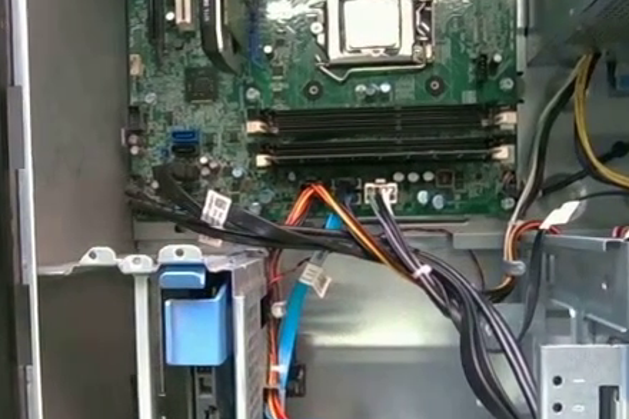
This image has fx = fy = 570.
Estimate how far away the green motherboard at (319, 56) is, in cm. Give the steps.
True size ~ 24.1 cm
Endpoints: (130, 56), (515, 56)
Size in pixels = 515 - 130 = 385 px
Distance = focal length * true size / size in pixels = 570 * 24.1 / 385 = 35.7 cm
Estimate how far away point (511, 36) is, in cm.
34.5
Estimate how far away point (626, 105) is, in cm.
35.0
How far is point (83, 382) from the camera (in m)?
0.30
